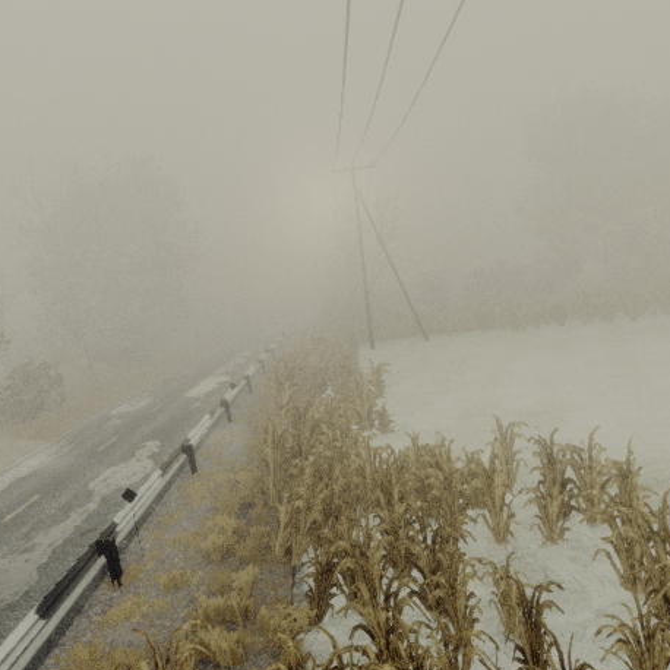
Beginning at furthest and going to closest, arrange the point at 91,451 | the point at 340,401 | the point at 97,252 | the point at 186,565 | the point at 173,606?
1. the point at 97,252
2. the point at 91,451
3. the point at 340,401
4. the point at 186,565
5. the point at 173,606

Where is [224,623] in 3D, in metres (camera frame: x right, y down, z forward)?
(-1.66, 4.29, 6.97)

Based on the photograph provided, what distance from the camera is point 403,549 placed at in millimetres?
7525

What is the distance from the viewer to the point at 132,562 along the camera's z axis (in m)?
8.92

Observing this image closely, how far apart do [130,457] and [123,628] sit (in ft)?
28.4

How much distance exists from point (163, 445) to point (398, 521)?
1091 centimetres

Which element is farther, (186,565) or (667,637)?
(186,565)

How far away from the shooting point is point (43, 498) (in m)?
12.6

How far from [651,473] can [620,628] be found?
688 cm

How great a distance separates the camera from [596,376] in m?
18.3

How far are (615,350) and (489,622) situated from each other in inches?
715

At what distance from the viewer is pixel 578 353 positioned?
72.5 feet

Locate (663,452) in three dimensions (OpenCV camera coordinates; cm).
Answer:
(764, 275, 1129)

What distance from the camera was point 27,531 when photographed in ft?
34.9

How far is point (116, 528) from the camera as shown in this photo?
9110mm

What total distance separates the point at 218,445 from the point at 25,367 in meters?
18.2

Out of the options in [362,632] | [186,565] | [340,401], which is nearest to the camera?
[362,632]

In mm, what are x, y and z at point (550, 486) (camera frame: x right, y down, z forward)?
(3905, 2759, 8737)

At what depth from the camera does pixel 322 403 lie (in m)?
17.1

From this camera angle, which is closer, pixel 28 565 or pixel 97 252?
pixel 28 565

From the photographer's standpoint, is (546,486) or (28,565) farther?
(28,565)
